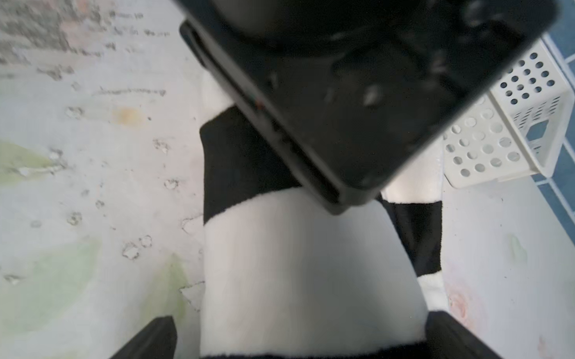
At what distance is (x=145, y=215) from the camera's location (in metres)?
0.156

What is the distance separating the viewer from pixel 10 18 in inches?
6.07

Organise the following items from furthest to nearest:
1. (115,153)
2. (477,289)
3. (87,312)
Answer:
(477,289) > (115,153) > (87,312)

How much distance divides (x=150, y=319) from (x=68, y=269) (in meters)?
0.047

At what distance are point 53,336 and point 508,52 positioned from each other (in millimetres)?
199

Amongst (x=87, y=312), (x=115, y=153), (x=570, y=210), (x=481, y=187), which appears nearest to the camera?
(x=87, y=312)

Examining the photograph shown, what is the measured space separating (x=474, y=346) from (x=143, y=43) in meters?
0.234

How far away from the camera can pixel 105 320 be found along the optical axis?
136mm

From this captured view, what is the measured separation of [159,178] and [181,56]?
9.1 cm

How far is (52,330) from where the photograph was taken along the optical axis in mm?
127

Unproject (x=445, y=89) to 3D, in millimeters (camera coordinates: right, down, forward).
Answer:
(37, -20, 60)

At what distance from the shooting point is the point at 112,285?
14.1 centimetres

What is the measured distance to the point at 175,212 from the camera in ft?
0.537

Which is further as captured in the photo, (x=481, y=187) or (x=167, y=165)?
(x=481, y=187)

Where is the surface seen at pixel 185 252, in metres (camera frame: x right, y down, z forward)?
(-0.061, 0.041, 0.160)

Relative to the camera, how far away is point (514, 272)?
0.314 meters

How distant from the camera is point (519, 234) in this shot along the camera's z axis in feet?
1.138

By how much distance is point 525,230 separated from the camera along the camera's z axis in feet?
1.170

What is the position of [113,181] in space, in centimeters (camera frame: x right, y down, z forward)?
(-10.1, 0.1, 15.4)

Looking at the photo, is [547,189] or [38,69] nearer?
[38,69]

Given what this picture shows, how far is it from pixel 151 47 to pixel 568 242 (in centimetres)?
61.2

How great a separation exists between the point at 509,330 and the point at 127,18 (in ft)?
1.454

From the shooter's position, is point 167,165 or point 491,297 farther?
point 491,297
